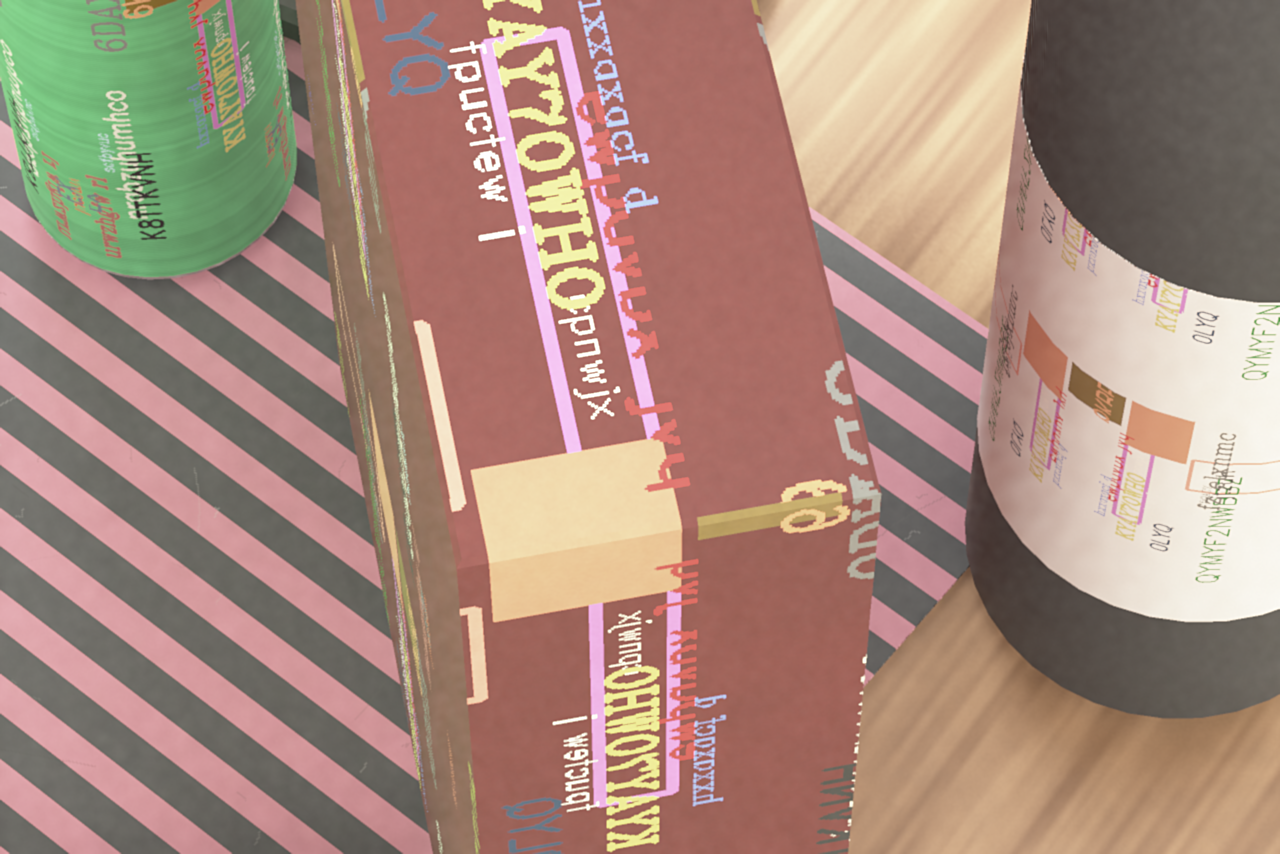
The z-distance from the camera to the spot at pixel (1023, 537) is 81.1 cm.
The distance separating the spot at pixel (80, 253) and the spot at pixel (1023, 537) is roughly 19.5 cm.
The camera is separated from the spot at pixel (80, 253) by 88.0 cm.
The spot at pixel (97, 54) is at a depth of 81.3 cm.
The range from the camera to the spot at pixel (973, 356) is 87.7 cm.
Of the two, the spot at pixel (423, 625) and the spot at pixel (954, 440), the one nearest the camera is the spot at pixel (423, 625).
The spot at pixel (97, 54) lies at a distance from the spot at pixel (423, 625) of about 17.2 cm.
